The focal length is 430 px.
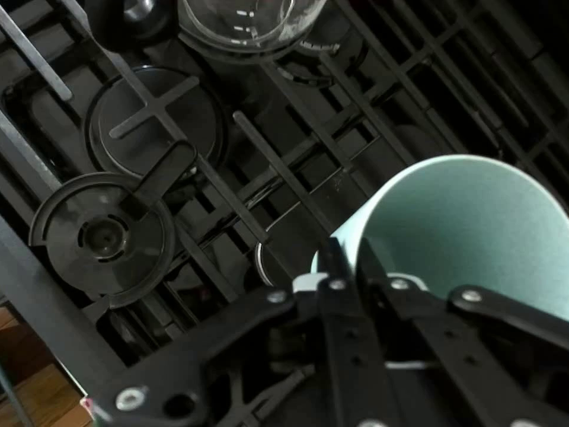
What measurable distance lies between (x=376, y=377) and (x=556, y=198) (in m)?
0.489

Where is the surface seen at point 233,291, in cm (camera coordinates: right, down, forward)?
(-4.2, 6.4, 35.8)

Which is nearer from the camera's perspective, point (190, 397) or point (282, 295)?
point (190, 397)

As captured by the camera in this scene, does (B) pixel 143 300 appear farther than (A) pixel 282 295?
Yes

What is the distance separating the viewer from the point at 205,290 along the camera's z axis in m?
0.384

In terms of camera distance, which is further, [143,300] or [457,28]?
[457,28]

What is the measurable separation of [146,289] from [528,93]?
434mm

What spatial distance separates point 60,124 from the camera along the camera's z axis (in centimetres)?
39.7

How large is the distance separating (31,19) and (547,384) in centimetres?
45.5

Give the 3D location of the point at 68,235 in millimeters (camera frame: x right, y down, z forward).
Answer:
(-161, 16, 317)

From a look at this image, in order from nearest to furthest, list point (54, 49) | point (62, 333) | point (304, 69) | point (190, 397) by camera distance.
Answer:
point (190, 397)
point (62, 333)
point (54, 49)
point (304, 69)

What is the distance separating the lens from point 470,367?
0.087 m

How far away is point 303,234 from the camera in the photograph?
1.326 ft

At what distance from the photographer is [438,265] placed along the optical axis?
0.741 feet

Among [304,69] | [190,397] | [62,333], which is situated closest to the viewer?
[190,397]

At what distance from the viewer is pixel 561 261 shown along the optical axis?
0.527 feet

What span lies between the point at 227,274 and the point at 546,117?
37.4cm

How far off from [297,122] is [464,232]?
10.21 inches

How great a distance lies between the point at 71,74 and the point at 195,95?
0.119 m

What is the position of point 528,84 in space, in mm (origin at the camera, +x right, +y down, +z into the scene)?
(265, -140, 486)

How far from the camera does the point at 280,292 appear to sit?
0.121m

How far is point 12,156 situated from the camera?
14.40 inches

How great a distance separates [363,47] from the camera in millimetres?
456
